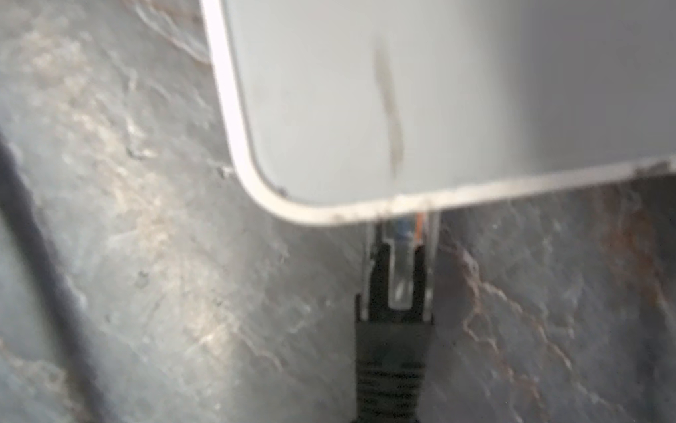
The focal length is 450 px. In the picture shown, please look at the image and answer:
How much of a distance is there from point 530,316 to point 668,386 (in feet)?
0.120

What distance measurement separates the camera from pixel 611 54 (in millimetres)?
56

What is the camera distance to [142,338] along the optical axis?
9.4 centimetres

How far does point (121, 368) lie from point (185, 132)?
0.047 m

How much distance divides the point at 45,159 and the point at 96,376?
0.042 metres

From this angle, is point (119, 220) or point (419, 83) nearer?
point (419, 83)

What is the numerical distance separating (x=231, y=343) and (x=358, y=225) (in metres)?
0.034

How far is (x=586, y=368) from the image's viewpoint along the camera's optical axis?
0.093m

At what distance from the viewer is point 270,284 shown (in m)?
0.090

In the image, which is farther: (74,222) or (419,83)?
(74,222)

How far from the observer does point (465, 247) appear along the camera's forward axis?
0.087 metres

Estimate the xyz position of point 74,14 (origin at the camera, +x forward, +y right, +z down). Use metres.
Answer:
(0.077, -0.043, -0.031)

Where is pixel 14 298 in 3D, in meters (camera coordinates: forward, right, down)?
(0.092, -0.061, 0.015)

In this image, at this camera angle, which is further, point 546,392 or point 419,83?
point 546,392

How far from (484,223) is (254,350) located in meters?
0.052

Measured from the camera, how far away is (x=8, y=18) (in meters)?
0.078

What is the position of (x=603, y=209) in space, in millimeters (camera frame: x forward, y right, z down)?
(84, 52, -1)

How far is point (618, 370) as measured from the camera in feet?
0.306

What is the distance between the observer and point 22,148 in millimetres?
84

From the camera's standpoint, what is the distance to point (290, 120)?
0.067 m

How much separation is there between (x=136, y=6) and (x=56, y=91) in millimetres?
20
